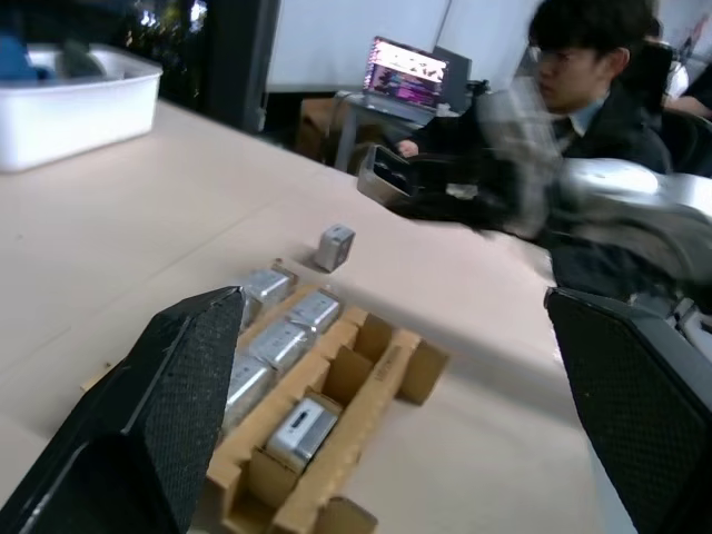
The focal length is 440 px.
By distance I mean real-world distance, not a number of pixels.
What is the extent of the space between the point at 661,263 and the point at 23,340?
17.13 inches

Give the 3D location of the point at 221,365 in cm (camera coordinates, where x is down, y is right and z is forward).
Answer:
(1.9, -2.7, 8.8)

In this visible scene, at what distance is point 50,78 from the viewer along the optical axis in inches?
18.94

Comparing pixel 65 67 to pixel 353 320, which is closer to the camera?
pixel 353 320

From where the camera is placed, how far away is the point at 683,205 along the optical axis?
298 mm

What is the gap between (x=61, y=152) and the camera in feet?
1.607

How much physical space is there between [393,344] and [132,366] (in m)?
0.268

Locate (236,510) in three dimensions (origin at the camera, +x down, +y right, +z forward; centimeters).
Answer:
(12.2, -6.0, 22.2)

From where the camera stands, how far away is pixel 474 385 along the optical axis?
14.29 inches

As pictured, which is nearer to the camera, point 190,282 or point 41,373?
point 41,373

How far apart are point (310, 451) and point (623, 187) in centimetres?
28.0

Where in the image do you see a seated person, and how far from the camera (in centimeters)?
[577,67], 91.1 centimeters

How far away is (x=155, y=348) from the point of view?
69 millimetres

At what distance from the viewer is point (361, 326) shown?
334 mm

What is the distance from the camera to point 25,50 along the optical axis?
19.23 inches

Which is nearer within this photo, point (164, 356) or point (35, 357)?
point (164, 356)

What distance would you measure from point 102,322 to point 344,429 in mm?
190

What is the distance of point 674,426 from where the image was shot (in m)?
0.063
